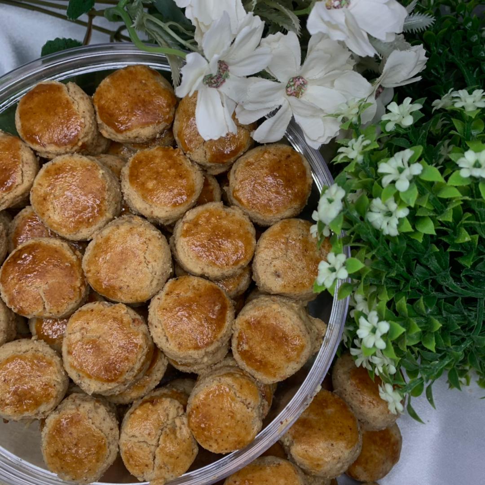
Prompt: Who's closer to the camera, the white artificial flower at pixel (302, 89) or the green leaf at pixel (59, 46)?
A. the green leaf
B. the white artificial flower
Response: B

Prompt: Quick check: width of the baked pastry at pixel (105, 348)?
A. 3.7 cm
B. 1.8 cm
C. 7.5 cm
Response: A

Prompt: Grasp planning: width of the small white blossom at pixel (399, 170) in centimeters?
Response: 1.5 cm

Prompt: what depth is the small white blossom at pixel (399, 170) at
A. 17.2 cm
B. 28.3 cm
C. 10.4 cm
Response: B

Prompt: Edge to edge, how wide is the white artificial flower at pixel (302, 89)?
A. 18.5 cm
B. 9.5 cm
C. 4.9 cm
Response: C

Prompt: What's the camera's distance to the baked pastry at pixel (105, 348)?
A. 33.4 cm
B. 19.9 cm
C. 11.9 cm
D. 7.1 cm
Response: A

